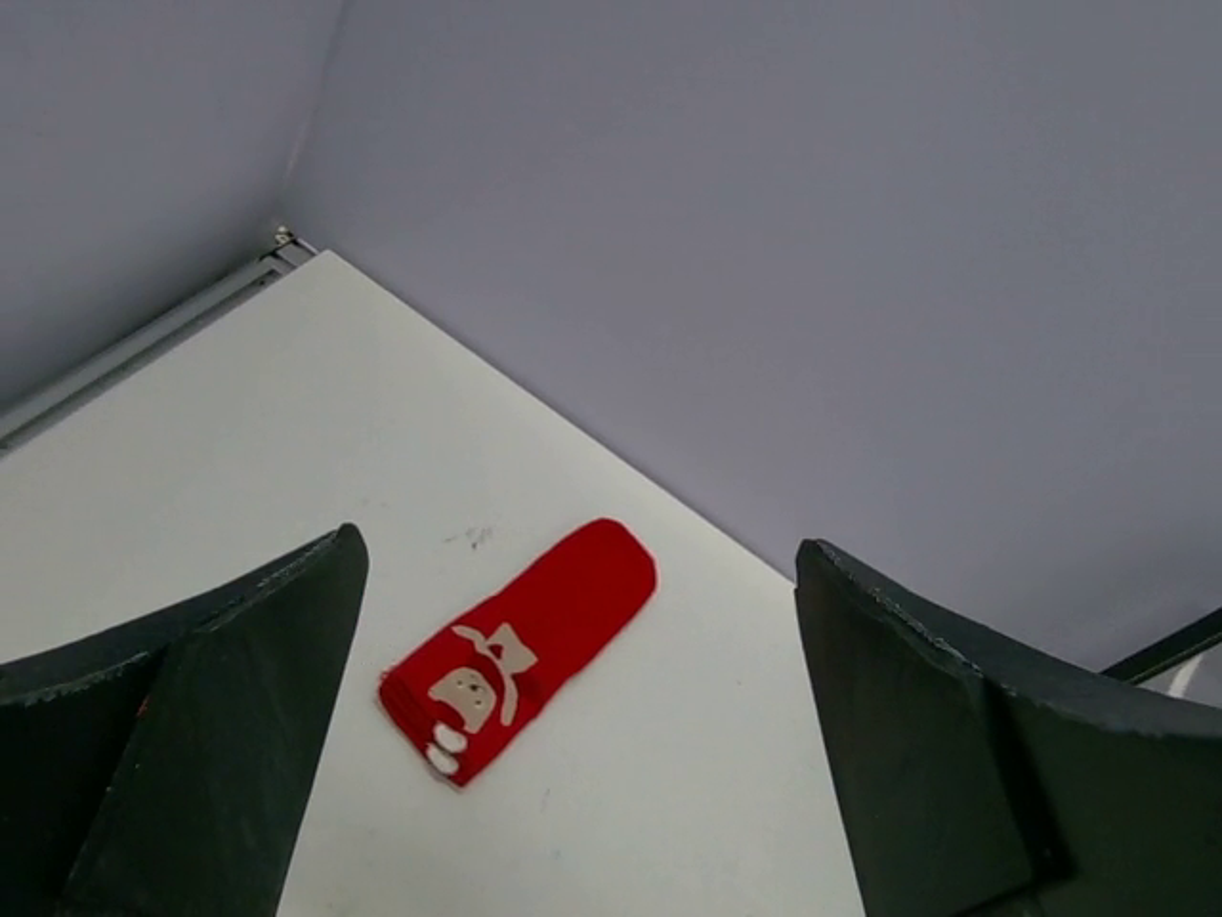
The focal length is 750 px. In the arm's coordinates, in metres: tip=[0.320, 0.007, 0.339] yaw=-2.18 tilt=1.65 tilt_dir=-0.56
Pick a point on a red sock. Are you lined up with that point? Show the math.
Red sock: at (489, 669)
Going straight down, the gripper lands: below the image
Gap right in the image ≈ 0.111 m
Gap up in the image ≈ 0.157 m
Image right, in the arm's axes = (cos(yaw), sin(yaw)) = (cos(-2.18), sin(-2.18)) = (-0.572, -0.820)
Image up, in the arm's axes = (-sin(yaw), cos(yaw)) = (0.820, -0.572)
Move = gap right × image right + gap up × image up = 0.111 × (-0.572, -0.820) + 0.157 × (0.820, -0.572) = (0.065, -0.181) m
Goal = tip + move = (0.320, 0.007) + (0.065, -0.181) = (0.385, -0.174) m
Distance to move = √(0.065² + (-0.181)²) = 0.192 m
Lined up (within 0.02 m)? 0.192 ≥ 0.02, so no
